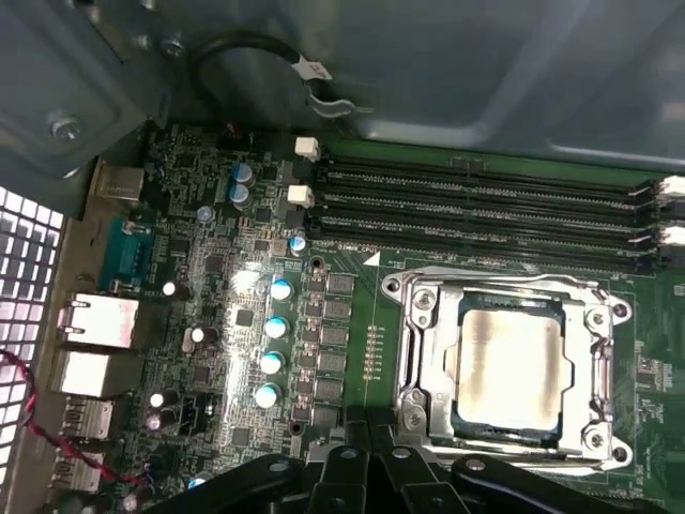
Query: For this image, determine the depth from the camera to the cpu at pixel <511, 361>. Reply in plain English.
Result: Depth: 0.165 m.
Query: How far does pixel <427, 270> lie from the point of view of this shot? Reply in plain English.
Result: Depth: 0.178 m.
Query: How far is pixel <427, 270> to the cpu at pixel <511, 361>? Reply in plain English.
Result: approx 0.048 m
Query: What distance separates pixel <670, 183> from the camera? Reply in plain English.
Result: Maybe 0.168 m.
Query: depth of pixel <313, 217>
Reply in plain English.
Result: It's 0.170 m away.
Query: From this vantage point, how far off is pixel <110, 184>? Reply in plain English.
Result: Pixel <110, 184> sits about 0.159 m away.
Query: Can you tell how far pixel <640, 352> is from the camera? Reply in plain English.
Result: Somewhere near 0.173 m.
